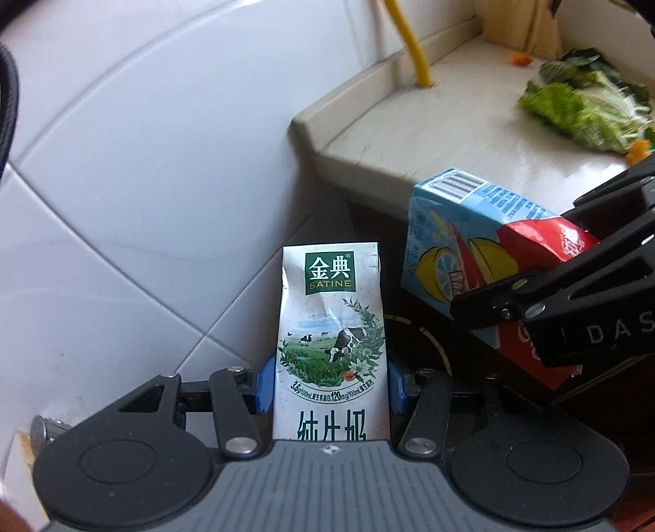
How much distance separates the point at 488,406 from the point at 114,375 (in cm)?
29.8

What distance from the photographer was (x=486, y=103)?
0.920 ft

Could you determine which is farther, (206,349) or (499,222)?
(206,349)

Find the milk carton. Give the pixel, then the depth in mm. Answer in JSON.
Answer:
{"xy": [331, 348], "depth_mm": 134}

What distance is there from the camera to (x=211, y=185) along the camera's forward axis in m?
0.234

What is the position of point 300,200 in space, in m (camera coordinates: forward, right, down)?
(0.324, -0.033, -0.088)

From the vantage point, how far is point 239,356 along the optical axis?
35.8cm

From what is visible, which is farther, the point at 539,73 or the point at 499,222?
the point at 539,73

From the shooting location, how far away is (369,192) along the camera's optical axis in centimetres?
28.1

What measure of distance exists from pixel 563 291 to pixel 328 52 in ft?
0.997

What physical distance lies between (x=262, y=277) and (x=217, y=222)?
0.095 meters

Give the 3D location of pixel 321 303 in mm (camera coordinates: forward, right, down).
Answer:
(145, -4, 10)

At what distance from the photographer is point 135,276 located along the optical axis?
0.698 ft

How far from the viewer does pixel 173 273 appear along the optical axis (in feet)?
0.796

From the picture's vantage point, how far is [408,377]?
10.8 centimetres

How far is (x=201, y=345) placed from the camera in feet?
0.993

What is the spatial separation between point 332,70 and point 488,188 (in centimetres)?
24.1

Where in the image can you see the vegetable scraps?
(590, 110)

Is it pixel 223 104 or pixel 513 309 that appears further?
pixel 223 104
